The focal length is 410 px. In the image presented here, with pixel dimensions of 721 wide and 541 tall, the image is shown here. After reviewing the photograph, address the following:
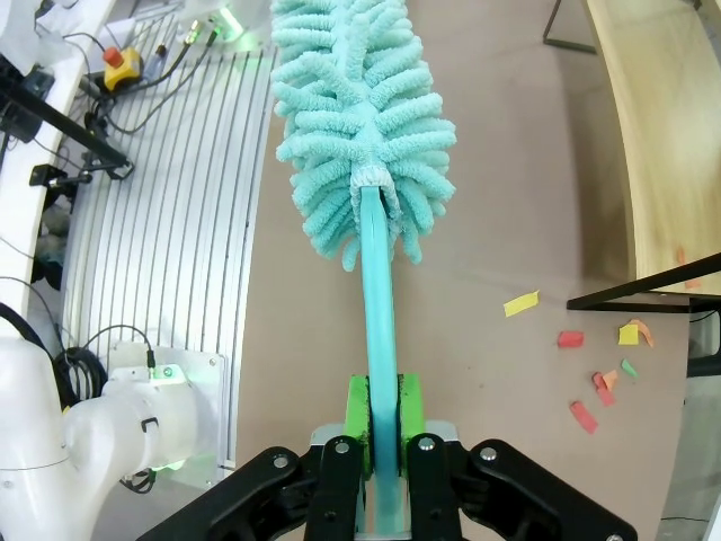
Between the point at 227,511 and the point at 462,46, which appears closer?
the point at 227,511

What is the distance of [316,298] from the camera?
19.59 inches

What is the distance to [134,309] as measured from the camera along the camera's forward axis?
0.733 meters

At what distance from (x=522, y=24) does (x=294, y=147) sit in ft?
1.743

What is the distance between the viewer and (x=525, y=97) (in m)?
0.459

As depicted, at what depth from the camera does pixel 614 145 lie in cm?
42.7

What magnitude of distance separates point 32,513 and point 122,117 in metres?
0.829

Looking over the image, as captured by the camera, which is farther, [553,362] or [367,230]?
[553,362]

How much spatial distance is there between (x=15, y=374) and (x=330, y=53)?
38.2cm

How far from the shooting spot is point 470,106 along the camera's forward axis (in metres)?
0.476

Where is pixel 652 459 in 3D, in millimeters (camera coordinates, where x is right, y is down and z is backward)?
(371, 216, -369)

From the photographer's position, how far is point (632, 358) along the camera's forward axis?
395mm

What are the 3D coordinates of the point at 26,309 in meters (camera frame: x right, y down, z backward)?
(-0.707, 0.059, -0.705)

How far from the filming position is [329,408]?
1.571 feet

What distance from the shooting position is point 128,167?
2.528 feet

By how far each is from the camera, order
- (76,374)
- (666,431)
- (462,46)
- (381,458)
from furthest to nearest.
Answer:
(76,374)
(462,46)
(666,431)
(381,458)

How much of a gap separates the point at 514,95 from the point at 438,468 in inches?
19.89

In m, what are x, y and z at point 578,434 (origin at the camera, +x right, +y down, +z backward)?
(0.265, 0.175, -0.401)

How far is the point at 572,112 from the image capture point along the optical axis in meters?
0.442

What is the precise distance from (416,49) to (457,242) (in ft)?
1.105

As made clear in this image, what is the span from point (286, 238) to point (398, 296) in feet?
0.526

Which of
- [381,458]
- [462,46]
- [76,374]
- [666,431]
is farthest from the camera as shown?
[76,374]

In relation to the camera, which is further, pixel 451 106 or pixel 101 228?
pixel 101 228
